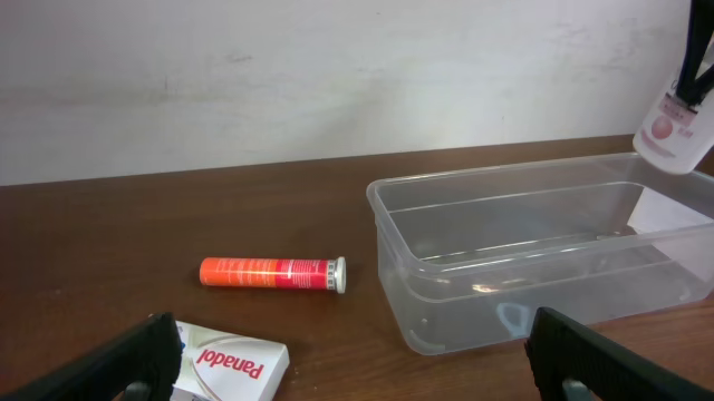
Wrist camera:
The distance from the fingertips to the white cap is 24 centimeters.
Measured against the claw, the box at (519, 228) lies right.
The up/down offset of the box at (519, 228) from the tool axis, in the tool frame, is 13 centimeters down.
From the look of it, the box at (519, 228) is 40 centimeters from the camera.
